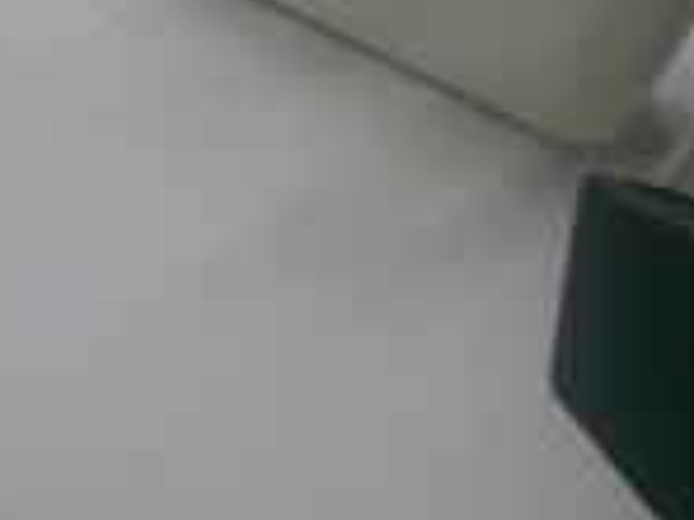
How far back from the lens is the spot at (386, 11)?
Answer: The spot at (386, 11) sits about 39.0 cm away.
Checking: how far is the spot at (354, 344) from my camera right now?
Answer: Roughly 27.4 cm.
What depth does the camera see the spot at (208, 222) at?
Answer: Roughly 29.3 cm.
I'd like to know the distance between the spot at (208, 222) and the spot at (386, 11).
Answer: Close to 13.8 cm.
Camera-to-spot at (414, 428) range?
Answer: The depth is 25.8 cm.
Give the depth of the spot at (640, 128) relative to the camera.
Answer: Roughly 42.1 cm.
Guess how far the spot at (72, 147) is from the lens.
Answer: Around 30.0 cm.
